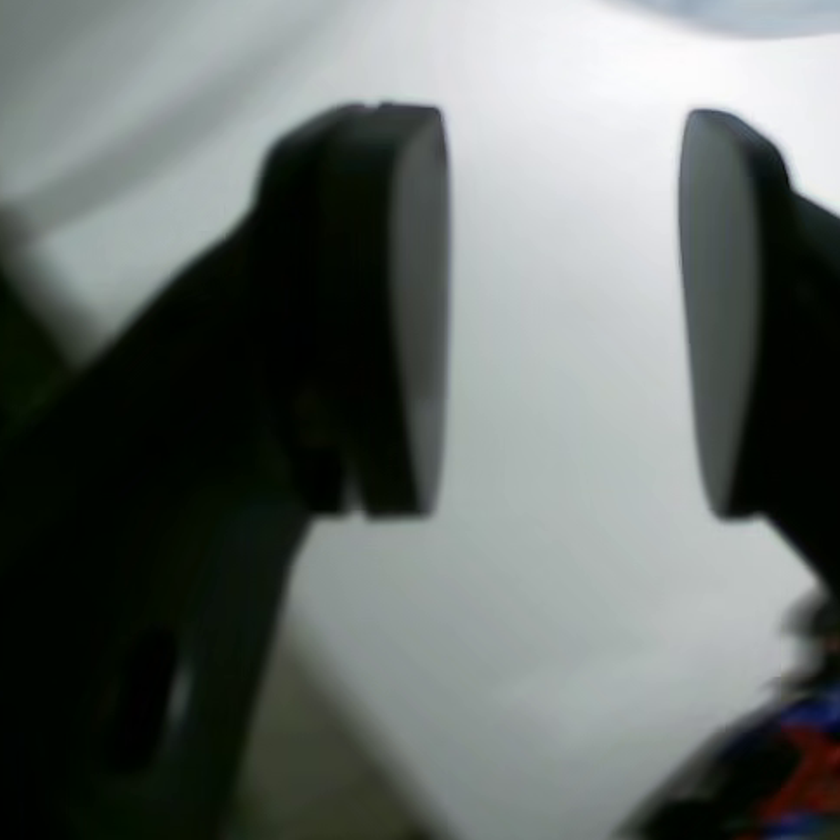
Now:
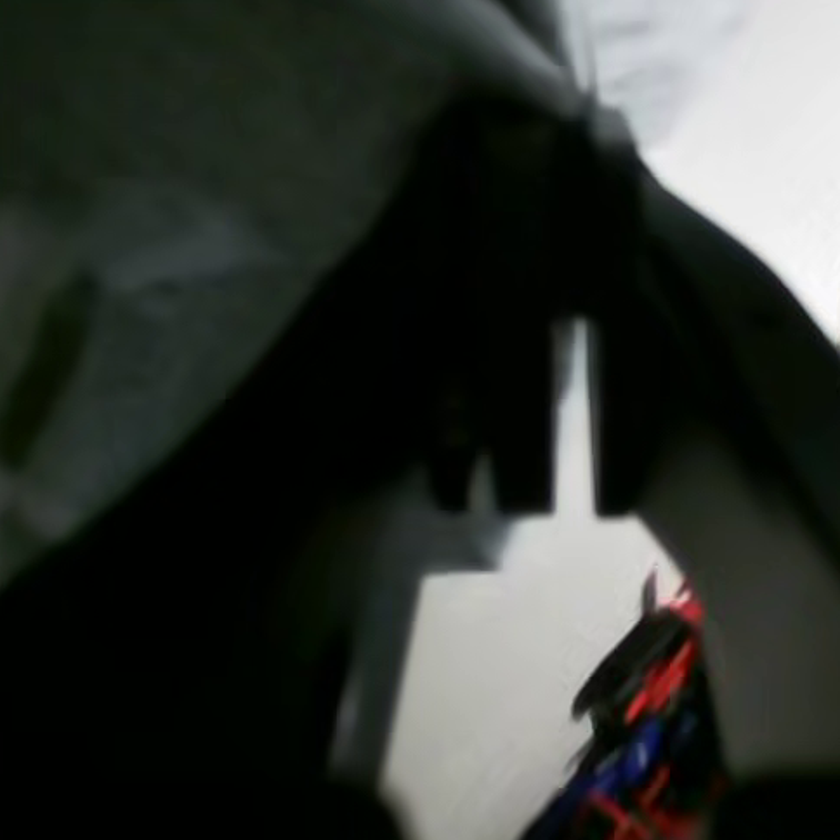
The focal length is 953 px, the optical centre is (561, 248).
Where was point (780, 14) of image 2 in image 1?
out of view
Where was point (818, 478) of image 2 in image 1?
on the gripper
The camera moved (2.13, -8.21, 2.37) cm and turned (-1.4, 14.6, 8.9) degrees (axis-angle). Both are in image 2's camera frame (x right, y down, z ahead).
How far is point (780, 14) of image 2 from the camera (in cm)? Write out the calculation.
Match in image 1: out of view, so can't triangulate
Depth ≈ 40.1 cm
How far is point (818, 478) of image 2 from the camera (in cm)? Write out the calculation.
Match in image 1: it moves with the camera, so can't triangulate
Depth ≈ 6.5 cm
